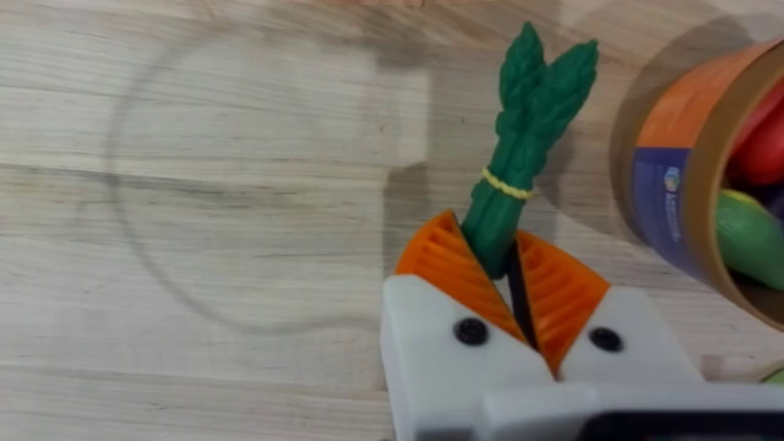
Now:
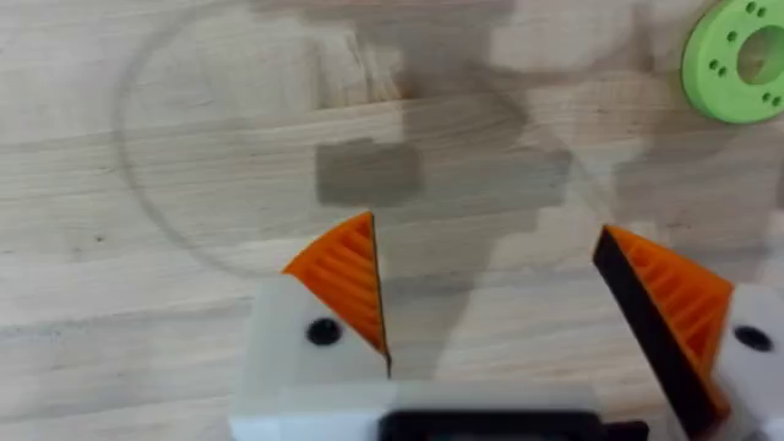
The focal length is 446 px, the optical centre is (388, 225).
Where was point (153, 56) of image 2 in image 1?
[219, 317]
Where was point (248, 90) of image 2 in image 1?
[306, 360]
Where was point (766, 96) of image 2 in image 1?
out of view
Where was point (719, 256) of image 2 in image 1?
out of view
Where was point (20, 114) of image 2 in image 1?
[65, 343]
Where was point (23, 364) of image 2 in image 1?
out of view
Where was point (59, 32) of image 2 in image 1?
[129, 280]
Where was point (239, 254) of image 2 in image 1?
out of view
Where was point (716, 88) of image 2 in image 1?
out of view
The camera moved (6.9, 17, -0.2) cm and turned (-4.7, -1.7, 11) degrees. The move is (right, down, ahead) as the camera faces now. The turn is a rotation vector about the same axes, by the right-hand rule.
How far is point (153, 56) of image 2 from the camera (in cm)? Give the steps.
Match in image 1: (219, 317)
Lens distortion: small
Corrected for the turn = (219, 317) rotated by (4.7, 1.7, -11) degrees = (253, 307)
Parallax in y = 307 − 56 = 251 px
Pixels from centre = 307 − 225 = 82 px
Depth = (focal length × move down − pixels from centre × move ahead) / parallax = (446 × 17 − 82 × (-0.2)) / 251 = (7582 − (-16.4)) / 251 = 7598.4 / 251 = 30.3 cm
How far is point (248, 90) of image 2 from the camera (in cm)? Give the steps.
Match in image 1: (306, 360)
Lens distortion: small
Corrected for the turn = (306, 360) rotated by (4.7, 1.7, -11) degrees = (344, 332)
Parallax in y = 332 − 90 = 242 px
Pixels from centre = 332 − 225 = 107 px
Depth = (focal length × move down − pixels from centre × move ahead) / parallax = (446 × 17 − 107 × (-0.2)) / 242 = (7582 − (-21.4)) / 242 = 7603.4 / 242 = 31.4 cm
